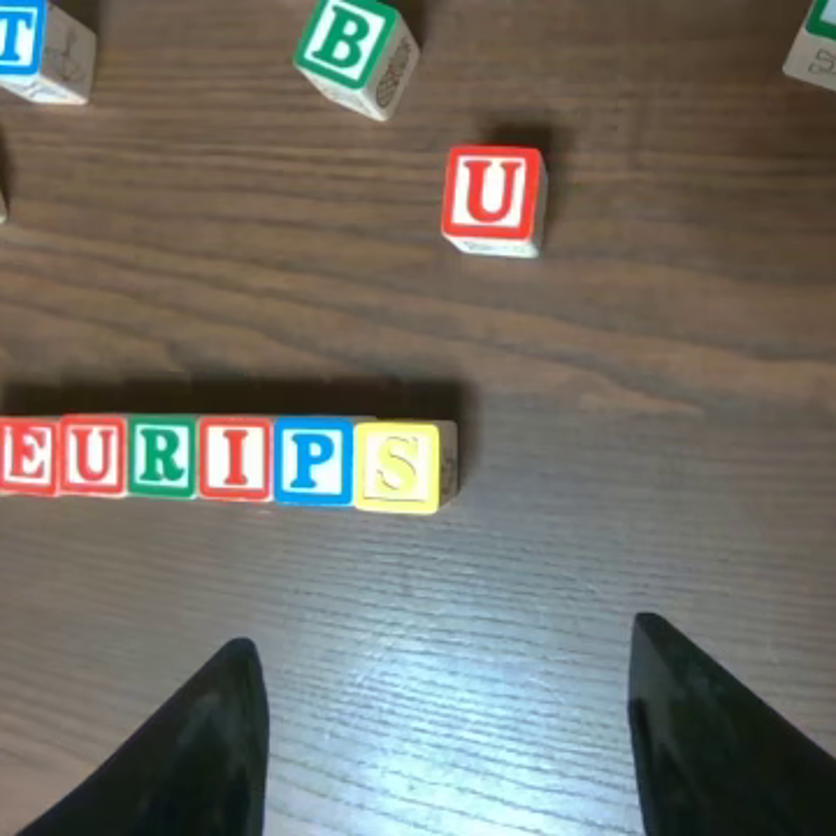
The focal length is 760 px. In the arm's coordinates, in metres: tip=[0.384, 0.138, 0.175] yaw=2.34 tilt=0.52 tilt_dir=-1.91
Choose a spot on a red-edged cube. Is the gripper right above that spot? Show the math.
Red-edged cube: pixel (495, 175)
Where the gripper would land: (554, 529)
Gap right in the picture ~ -0.016 m
Gap up in the picture ~ 0.119 m
Picture right, in the arm's axes = (cos(yaw), sin(yaw)) = (cos(2.34), sin(2.34)) = (-0.696, 0.718)
Picture up, in the arm's axes = (-sin(yaw), cos(yaw)) = (-0.718, -0.696)
Move = gap right * picture right + gap up * picture up = -0.016 * (-0.696, 0.718) + 0.119 * (-0.718, -0.696) = (-0.074, -0.094) m
Target = tip + move = (0.384, 0.138) + (-0.074, -0.094) = (0.310, 0.044) m
Length of the move = sqrt((-0.074)**2 + (-0.094)**2) = 0.120 m
Lined up (within 0.02 m)? 0.120 >= 0.02, so no
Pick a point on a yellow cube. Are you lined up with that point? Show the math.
Yellow cube: pixel (402, 451)
Where the gripper would land: (554, 529)
Gap right in the picture ~ -0.048 m
Gap up in the picture ~ 0.028 m
Picture right, in the arm's axes = (cos(yaw), sin(yaw)) = (cos(2.34), sin(2.34)) = (-0.696, 0.718)
Picture up, in the arm's axes = (-sin(yaw), cos(yaw)) = (-0.718, -0.696)
Move = gap right * picture right + gap up * picture up = -0.048 * (-0.696, 0.718) + 0.028 * (-0.718, -0.696) = (0.013, -0.054) m
Target = tip + move = (0.384, 0.138) + (0.013, -0.054) = (0.397, 0.084) m
Length of the move = sqrt(0.013**2 + (-0.054)**2) = 0.056 m
Lined up (within 0.02 m)? 0.056 >= 0.02, so no
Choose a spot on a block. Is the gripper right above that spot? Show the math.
Block: pixel (356, 59)
Where the gripper would land: (554, 529)
Gap right in the picture ~ -0.063 m
Gap up in the picture ~ 0.162 m
Picture right, in the arm's axes = (cos(yaw), sin(yaw)) = (cos(2.34), sin(2.34)) = (-0.696, 0.718)
Picture up, in the arm's axes = (-sin(yaw), cos(yaw)) = (-0.718, -0.696)
Move = gap right * picture right + gap up * picture up = -0.063 * (-0.696, 0.718) + 0.162 * (-0.718, -0.696) = (-0.072, -0.158) m
Target = tip + move = (0.384, 0.138) + (-0.072, -0.158) = (0.312, -0.020) m
Length of the move = sqrt((-0.072)**2 + (-0.158)**2) = 0.174 m
Lined up (within 0.02 m)? 0.174 >= 0.02, so no
